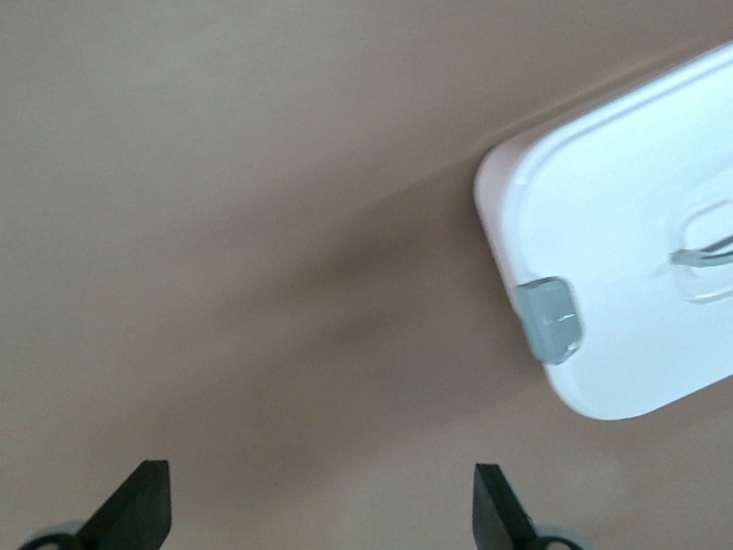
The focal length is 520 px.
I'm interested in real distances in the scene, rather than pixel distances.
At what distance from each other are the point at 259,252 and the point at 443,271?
17.5cm

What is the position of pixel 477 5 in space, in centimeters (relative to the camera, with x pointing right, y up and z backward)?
(9.2, 22.2, -42.5)

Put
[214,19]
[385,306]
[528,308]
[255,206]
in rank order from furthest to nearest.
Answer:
[385,306], [255,206], [214,19], [528,308]

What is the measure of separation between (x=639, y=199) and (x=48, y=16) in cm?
44.6

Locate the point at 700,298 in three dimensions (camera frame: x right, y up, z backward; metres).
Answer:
(0.246, -0.018, -0.380)

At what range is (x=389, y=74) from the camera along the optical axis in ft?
1.418

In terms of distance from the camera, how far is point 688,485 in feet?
2.113

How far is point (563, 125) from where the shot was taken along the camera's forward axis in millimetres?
321

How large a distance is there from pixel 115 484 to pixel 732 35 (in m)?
0.729

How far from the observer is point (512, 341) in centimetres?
53.6

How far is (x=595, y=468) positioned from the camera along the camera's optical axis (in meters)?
0.611

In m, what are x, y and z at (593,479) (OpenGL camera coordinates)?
(0.272, -0.246, -0.616)

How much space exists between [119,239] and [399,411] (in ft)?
1.053

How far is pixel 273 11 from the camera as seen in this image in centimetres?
40.3

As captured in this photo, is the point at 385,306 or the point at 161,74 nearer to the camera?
the point at 161,74

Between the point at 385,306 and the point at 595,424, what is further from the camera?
the point at 595,424

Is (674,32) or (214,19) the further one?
(674,32)

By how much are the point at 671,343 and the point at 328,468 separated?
354mm

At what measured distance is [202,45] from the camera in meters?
0.403

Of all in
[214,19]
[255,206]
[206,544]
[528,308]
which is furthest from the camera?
[206,544]

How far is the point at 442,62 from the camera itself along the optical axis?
436 mm

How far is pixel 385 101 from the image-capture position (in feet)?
1.439

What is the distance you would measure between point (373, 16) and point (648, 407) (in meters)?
0.384
